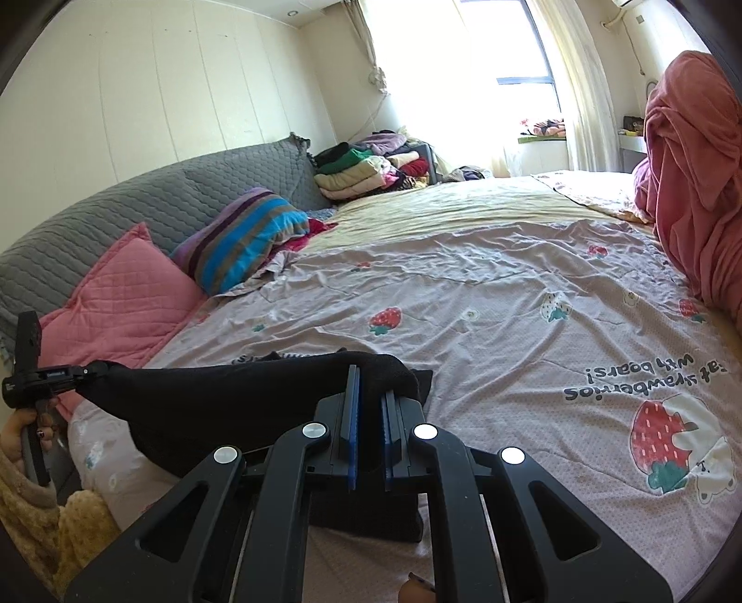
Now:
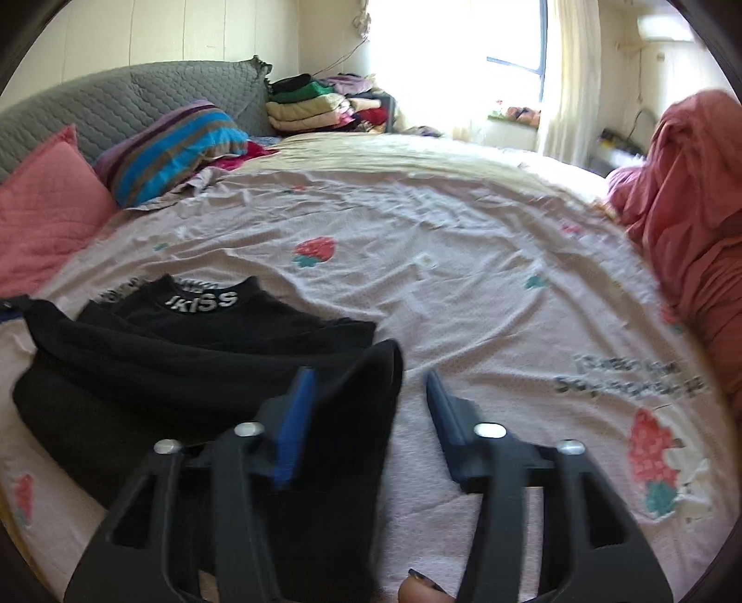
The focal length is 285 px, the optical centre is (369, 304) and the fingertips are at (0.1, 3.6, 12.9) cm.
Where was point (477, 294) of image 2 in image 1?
[509, 335]
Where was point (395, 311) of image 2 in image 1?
[447, 359]
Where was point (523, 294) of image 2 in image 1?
[546, 327]
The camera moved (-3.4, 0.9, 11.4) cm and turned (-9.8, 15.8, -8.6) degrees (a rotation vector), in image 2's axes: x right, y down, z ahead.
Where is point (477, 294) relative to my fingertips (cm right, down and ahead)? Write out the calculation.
Match in image 1: (509, 335)
Lens distortion: too large to triangulate
Depth by eye ~ 30.3 cm
Right of the camera ~ 12.1 cm
Down from the camera ~ -1.1 cm
From the fingertips = (right, down, depth) - fingertips = (12.1, -1.1, 30.3) - (0.1, 3.6, 12.9) = (12.0, -4.7, 17.4) cm
Would closing now pinch that exact spot? no
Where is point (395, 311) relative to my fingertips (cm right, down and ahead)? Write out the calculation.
Match in image 1: (447, 359)
Lens distortion: too large to triangulate
Depth by eye ~ 28.1 cm
Right of the camera = (x - centre x) * depth / focal length = (395 - 369) * 28.1 / 285 = 2.6 cm
Down from the camera = (y - centre y) * depth / focal length = (311 - 304) * 28.1 / 285 = 0.7 cm
From the fingertips = (right, down, depth) - fingertips = (2.6, 0.7, 28.1) - (0.1, 3.6, 12.9) = (2.5, -2.9, 15.2) cm
Would closing now pinch that exact spot? no
